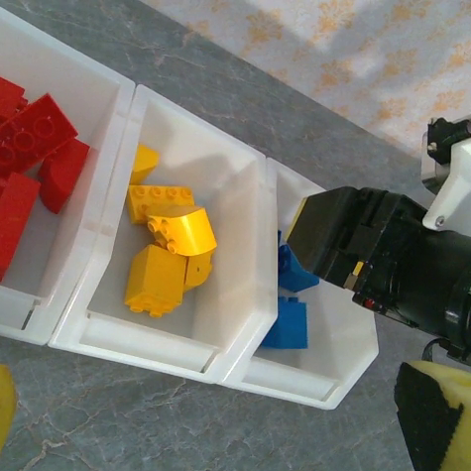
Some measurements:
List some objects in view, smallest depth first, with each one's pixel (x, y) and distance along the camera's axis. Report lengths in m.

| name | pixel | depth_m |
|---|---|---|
| red toy brick | [58, 174] | 0.266 |
| yellow toy brick | [186, 230] | 0.276 |
| yellow toy brick | [157, 276] | 0.277 |
| white plastic bin | [221, 320] | 0.282 |
| yellow toy brick | [198, 268] | 0.300 |
| yellow toy brick | [146, 158] | 0.314 |
| yellow toy brick | [140, 197] | 0.321 |
| blue toy brick | [290, 330] | 0.327 |
| white plastic bin | [343, 343] | 0.331 |

